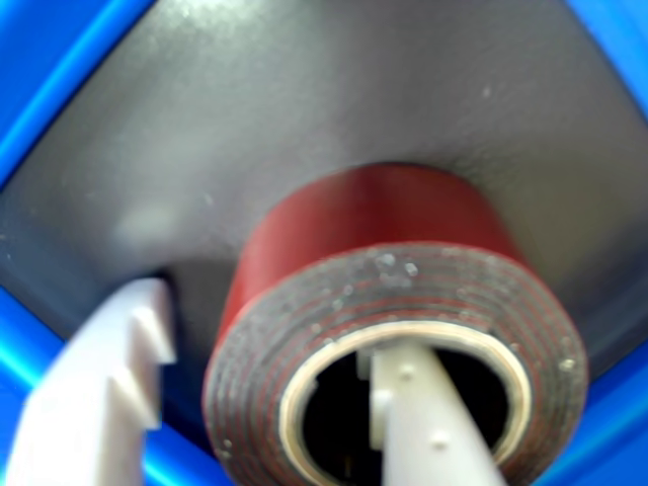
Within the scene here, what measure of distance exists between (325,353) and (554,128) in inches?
5.15

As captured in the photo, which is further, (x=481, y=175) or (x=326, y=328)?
(x=481, y=175)

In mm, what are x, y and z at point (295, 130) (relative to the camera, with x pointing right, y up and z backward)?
(-9, 48, -105)

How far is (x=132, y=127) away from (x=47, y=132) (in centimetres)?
4.0

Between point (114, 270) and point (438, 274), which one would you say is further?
point (114, 270)

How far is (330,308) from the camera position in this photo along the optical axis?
0.072 metres

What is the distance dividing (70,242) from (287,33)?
0.137 metres

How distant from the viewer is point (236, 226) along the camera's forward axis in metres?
0.117

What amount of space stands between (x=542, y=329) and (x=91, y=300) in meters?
0.191

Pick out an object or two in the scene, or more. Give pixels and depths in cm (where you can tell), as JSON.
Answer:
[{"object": "red roll", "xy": [376, 218], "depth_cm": 7.8}, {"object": "blue box", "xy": [61, 61]}]

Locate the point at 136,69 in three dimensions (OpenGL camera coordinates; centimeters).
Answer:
(-7.3, 7.0, -10.0)

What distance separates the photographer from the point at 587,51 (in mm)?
96

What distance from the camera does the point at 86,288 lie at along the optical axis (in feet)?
0.413

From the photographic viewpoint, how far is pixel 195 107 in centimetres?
10.4

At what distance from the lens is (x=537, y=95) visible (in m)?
0.101

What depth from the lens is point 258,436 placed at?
8.3cm

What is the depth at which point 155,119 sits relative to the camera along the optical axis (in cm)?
10.5
